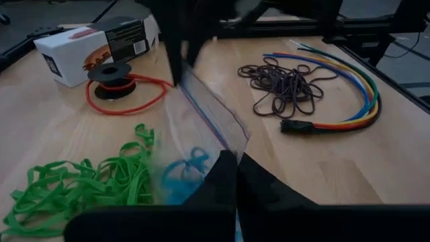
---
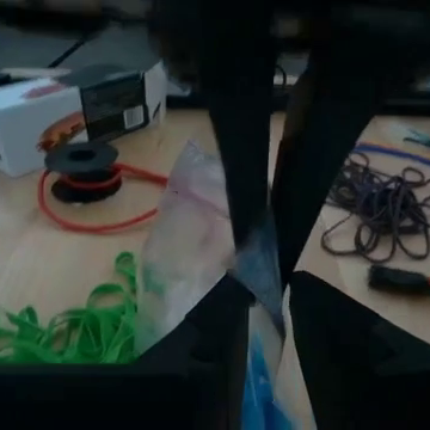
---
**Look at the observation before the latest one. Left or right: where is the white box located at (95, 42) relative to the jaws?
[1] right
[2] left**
2

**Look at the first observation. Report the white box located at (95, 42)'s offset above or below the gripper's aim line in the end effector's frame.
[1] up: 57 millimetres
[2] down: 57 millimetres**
1

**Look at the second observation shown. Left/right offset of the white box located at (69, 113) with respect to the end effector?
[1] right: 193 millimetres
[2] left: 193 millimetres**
2

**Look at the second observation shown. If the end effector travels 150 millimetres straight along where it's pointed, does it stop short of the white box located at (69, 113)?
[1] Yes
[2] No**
1

